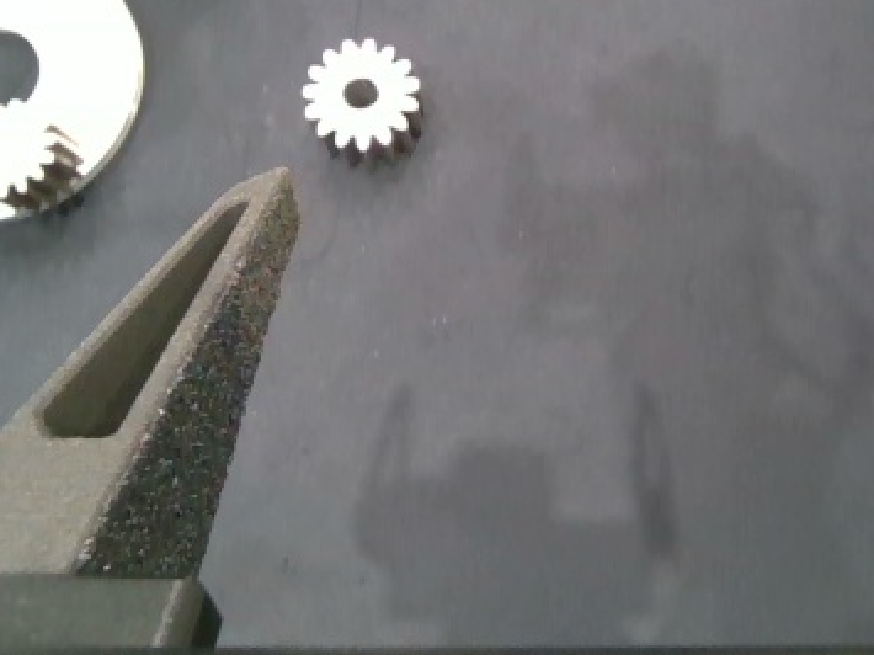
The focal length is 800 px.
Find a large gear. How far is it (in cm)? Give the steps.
Location: (363, 92)
Edges: (308, 102), (419, 102)
Size in the image = 419 − 308 = 111 px
Real size ≈ 4.9 cm
Depth = focal length × real size ÷ size in the image = 800 × 4.9 ÷ 111 = 35.3 cm
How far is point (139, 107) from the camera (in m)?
0.371
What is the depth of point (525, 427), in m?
0.346
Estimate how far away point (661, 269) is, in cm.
36.5
